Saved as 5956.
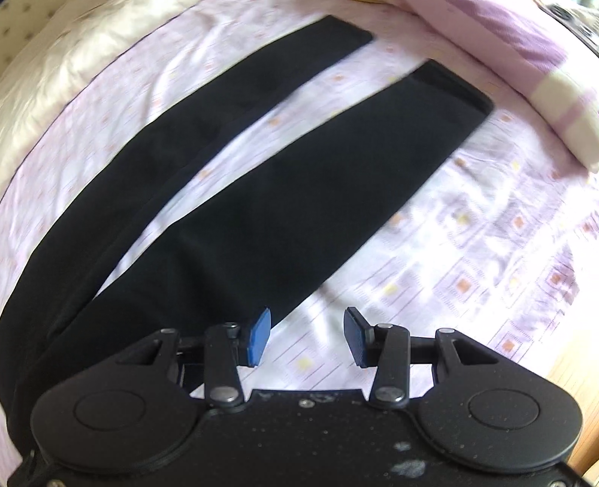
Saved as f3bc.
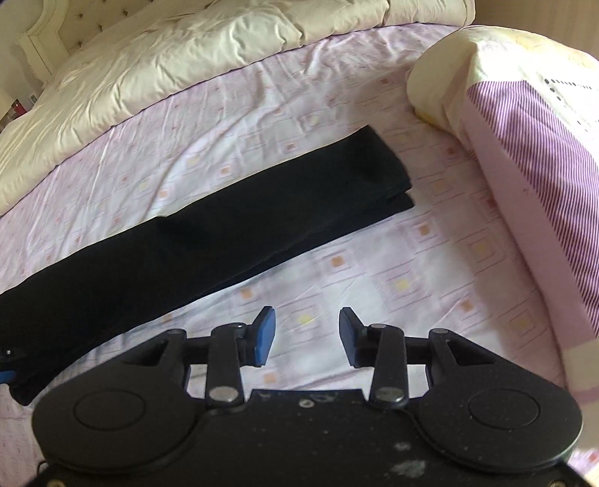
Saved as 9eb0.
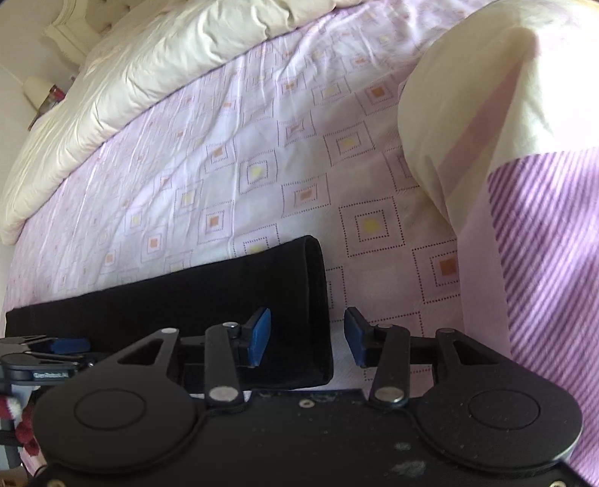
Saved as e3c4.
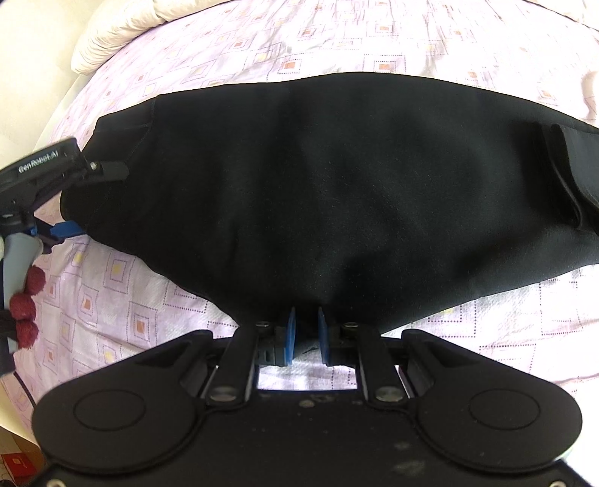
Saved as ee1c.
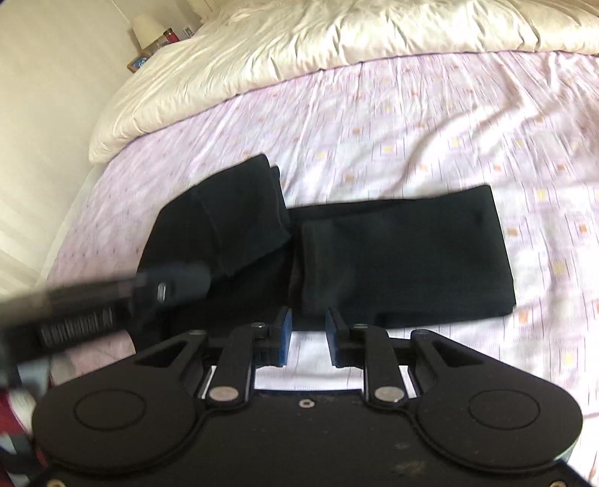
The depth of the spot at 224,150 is 17.9 inches.
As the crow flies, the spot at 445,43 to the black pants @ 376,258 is 16.8 inches.
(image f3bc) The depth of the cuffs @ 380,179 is 10.7 inches.
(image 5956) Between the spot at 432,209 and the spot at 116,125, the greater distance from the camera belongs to the spot at 116,125.
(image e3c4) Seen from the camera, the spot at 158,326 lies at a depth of 7.9 inches.
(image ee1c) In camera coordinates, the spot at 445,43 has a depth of 13.8 inches.
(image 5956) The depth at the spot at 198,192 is 10.2 inches.
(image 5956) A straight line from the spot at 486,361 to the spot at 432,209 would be 6.7 inches long.
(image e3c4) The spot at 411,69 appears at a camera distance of 8.3 inches.
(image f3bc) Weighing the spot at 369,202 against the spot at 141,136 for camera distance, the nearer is the spot at 369,202.
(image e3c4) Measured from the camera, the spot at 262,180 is 6.5 inches away.
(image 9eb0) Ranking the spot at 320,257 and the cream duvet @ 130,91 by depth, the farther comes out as the cream duvet @ 130,91.
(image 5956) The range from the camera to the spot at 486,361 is 2.5 inches.
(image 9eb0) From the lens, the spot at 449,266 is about 6.1 inches away.
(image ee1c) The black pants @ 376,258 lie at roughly 9.6 inches from the camera.
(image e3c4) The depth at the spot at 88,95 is 16.1 inches.
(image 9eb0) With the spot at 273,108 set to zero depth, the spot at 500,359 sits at -8.5 inches.
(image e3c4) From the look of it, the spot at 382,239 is 5.5 inches from the camera.
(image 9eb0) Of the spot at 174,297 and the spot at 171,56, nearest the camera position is the spot at 174,297.
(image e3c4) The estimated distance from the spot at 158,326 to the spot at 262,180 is 5.7 inches.
